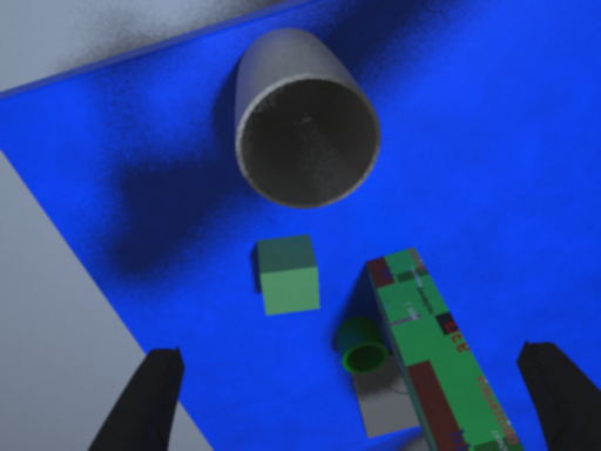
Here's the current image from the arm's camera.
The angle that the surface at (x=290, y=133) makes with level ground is 87°.
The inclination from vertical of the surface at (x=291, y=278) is 90°.
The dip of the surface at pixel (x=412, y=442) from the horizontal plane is 90°.
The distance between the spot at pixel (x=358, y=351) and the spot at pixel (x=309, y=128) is 268 mm.
